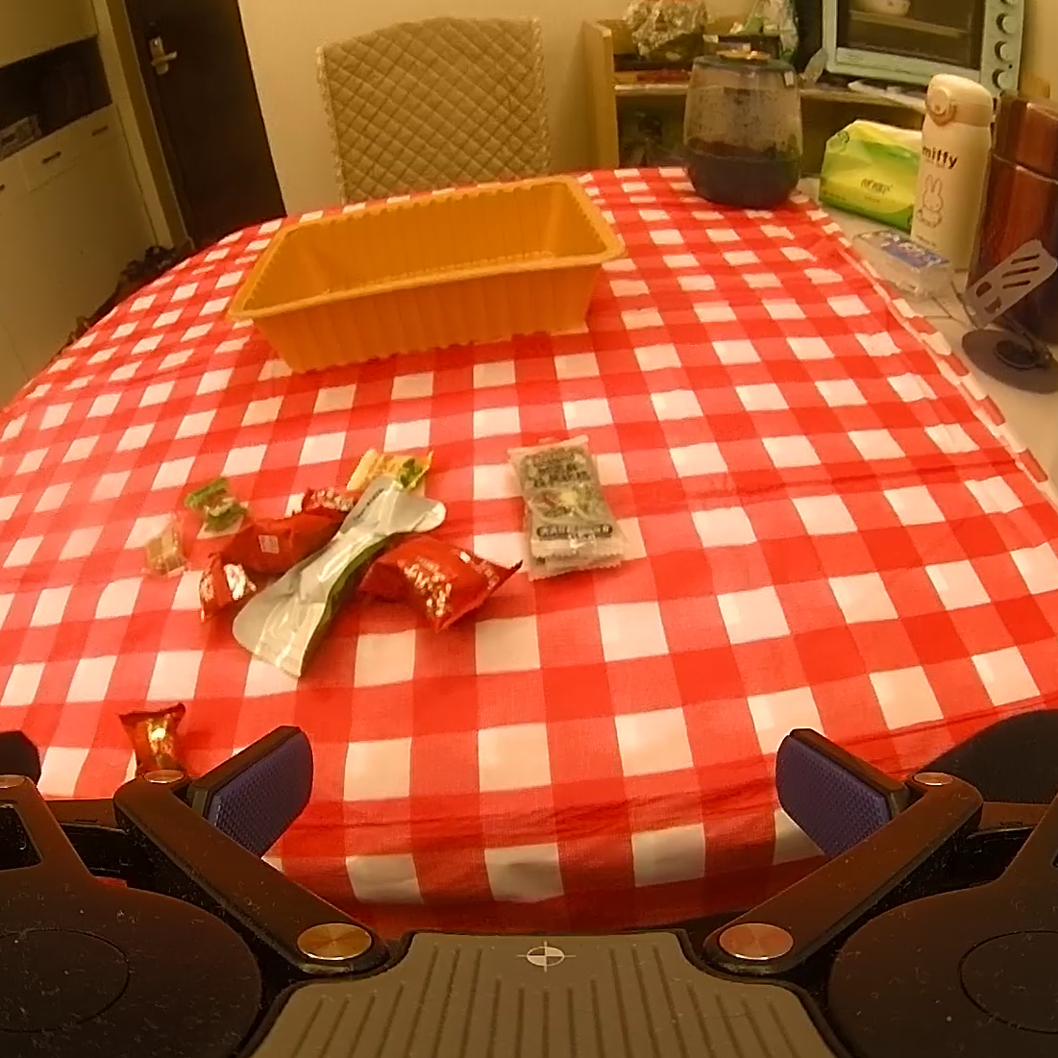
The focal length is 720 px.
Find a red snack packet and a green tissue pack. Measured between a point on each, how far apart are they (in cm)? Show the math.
Red snack packet: at (426, 571), depth ~ 31.1 cm
Green tissue pack: at (869, 177), depth ~ 63.6 cm
Difference across the image ~ 57.7 cm
Depth difference = 63.6 - 31.1 = 32.5 cm
Straight-line distance = sqrt(difference across the image**2 + depth difference**2) = sqrt(57.7**2 + 32.5**2) = 66.2 cm
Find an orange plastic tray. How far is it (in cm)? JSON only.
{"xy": [366, 307], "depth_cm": 45.3}
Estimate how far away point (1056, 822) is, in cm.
6.6
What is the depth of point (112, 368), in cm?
56.3
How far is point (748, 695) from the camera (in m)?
0.287
